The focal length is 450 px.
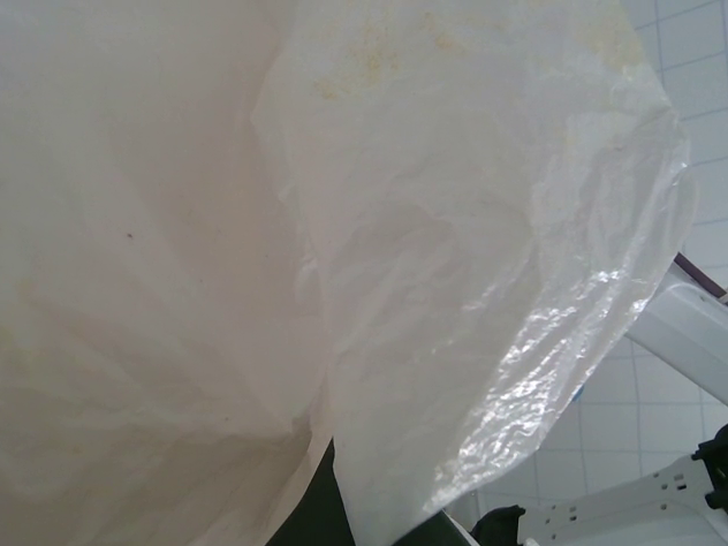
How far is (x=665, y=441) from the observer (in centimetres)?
70.1

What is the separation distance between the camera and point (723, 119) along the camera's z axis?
0.62 meters

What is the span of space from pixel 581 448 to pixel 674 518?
39.2 cm

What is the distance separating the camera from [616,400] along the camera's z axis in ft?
2.37

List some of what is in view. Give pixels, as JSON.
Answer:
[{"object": "film", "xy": [454, 227]}]

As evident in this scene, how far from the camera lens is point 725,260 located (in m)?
0.65

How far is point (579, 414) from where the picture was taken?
0.75m

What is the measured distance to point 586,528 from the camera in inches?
16.79

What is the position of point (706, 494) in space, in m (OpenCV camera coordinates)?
(0.282, 0.182, 0.369)

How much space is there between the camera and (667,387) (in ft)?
2.27

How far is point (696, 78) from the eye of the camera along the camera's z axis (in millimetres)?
631

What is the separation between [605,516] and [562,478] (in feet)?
1.27

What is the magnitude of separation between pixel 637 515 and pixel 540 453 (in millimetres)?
394

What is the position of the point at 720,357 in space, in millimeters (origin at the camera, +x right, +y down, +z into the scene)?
(252, 60, 317)

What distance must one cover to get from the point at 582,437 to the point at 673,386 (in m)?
0.16
